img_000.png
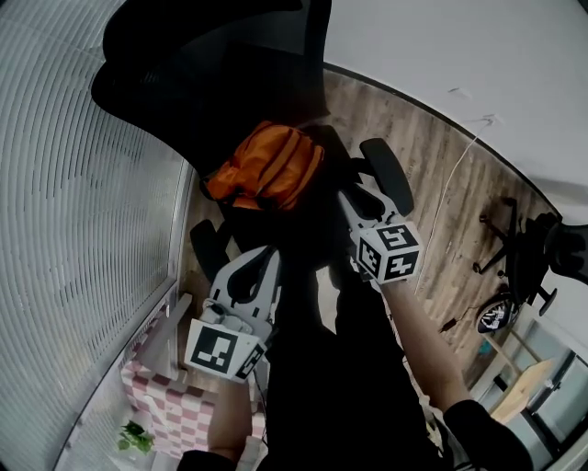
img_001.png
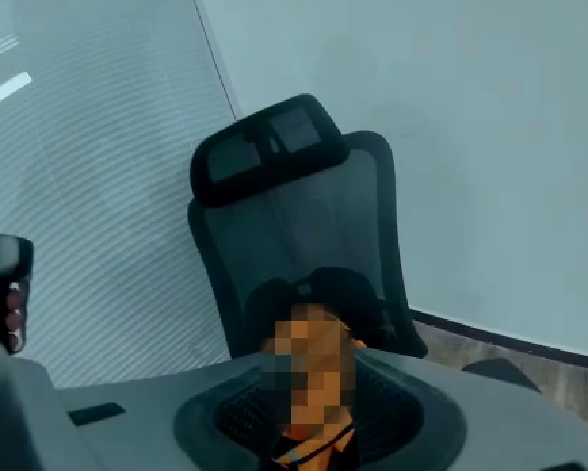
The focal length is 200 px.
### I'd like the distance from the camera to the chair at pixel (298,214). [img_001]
45.1 cm

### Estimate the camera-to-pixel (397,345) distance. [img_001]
36.9 cm

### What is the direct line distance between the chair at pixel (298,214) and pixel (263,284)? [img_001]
18.3 cm

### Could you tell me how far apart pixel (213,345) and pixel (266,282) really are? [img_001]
36.7 cm

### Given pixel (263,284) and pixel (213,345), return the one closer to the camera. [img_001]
pixel (263,284)

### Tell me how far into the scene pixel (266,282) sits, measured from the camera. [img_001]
47.2 cm

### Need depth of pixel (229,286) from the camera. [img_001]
50.4 cm

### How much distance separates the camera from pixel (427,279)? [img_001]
68.9 cm

